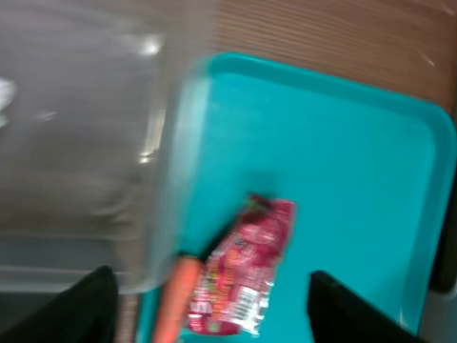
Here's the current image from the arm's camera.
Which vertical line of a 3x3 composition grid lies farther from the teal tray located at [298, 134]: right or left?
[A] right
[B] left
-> B
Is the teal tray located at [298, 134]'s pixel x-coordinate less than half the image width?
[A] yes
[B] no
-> B
